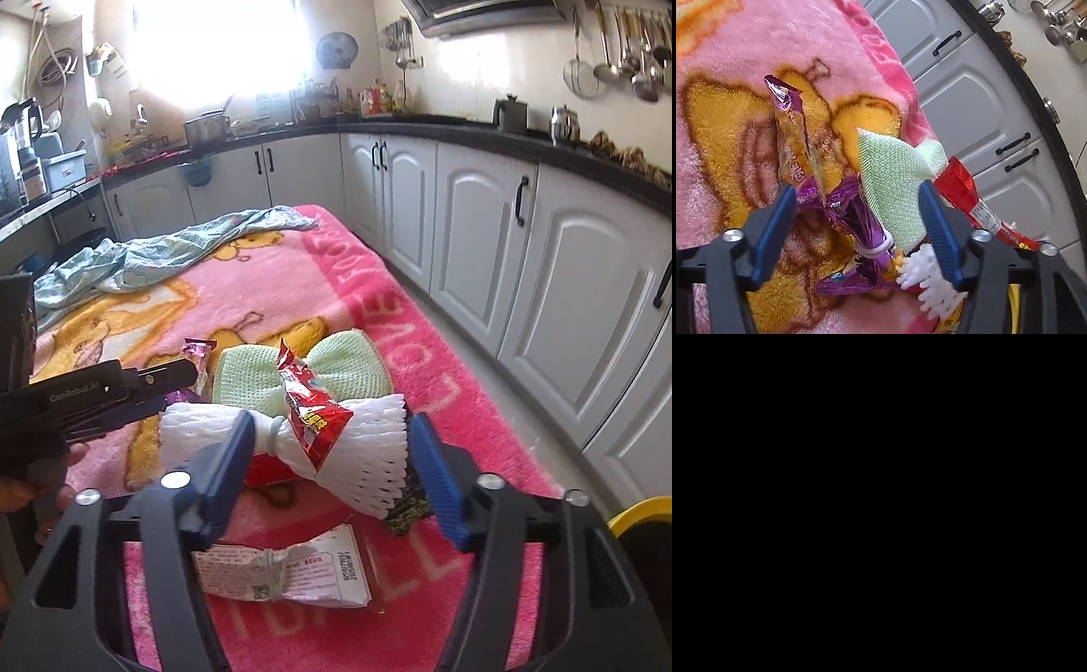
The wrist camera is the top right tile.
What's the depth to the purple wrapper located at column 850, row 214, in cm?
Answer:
Roughly 11.3 centimeters
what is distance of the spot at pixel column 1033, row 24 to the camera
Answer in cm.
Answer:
Roughly 93.8 centimeters
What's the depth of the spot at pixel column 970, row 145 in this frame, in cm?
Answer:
Roughly 77.3 centimeters
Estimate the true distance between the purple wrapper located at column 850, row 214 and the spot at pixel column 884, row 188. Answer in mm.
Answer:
Roughly 45 millimeters
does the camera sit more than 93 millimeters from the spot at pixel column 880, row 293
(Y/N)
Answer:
Y
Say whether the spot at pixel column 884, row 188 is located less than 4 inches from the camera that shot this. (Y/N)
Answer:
N
